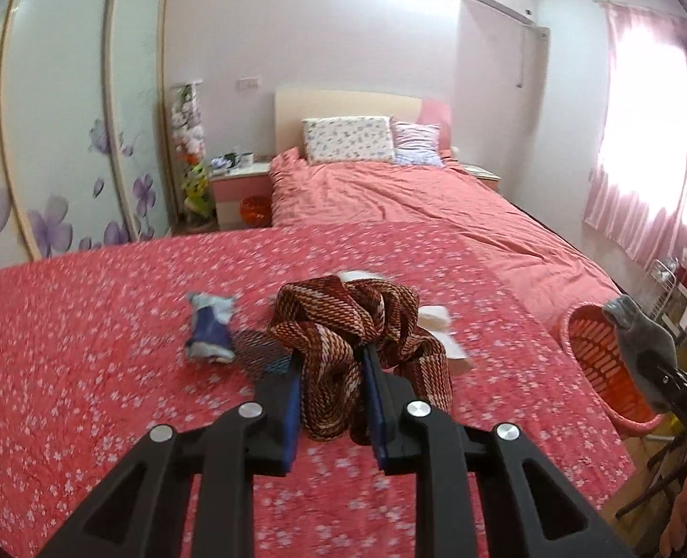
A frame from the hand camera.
**Which one is more distant from the lens: the point at (109, 212) or the point at (238, 424)?**
The point at (109, 212)

**Please report the distance between the lens and the point at (465, 155).**
Approx. 247.9 centimetres

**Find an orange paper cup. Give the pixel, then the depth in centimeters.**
No orange paper cup in this image

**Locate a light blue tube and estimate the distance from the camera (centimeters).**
Light blue tube not found

